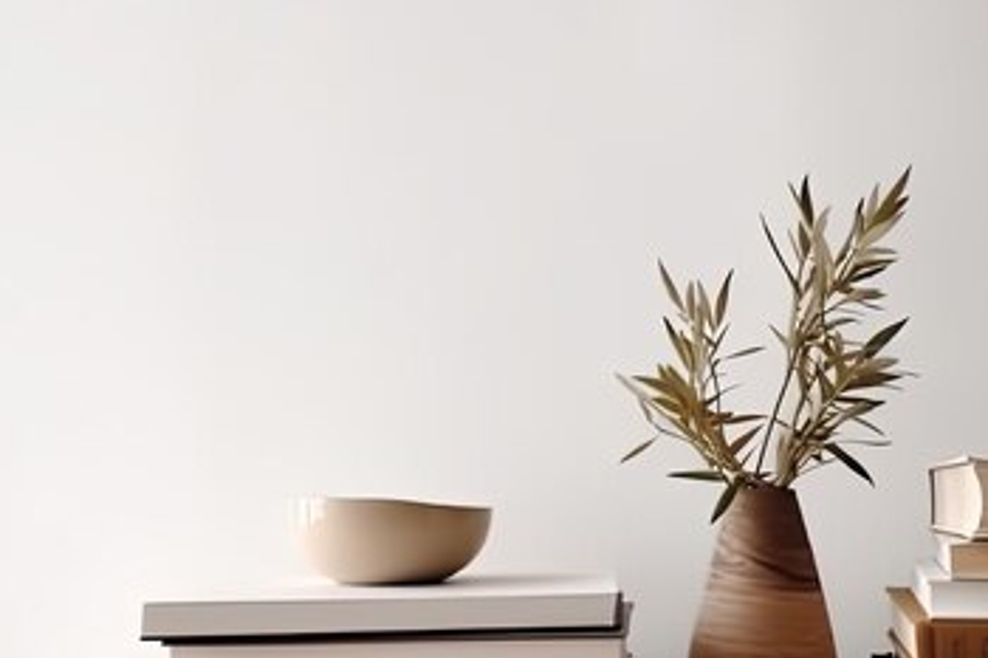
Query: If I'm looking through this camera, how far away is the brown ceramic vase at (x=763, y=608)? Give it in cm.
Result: 108.3 centimeters or so.
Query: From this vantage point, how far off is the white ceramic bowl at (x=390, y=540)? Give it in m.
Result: The depth is 1.052 meters.
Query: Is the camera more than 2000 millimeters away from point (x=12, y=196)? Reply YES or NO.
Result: NO
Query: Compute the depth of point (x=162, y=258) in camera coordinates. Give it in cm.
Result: Approximately 128.5 centimeters.
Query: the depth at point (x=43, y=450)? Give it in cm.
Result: Point (x=43, y=450) sits about 127.2 centimeters away.
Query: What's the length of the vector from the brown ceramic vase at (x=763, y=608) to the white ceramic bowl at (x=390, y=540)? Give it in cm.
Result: Straight line: 17.6 centimeters.
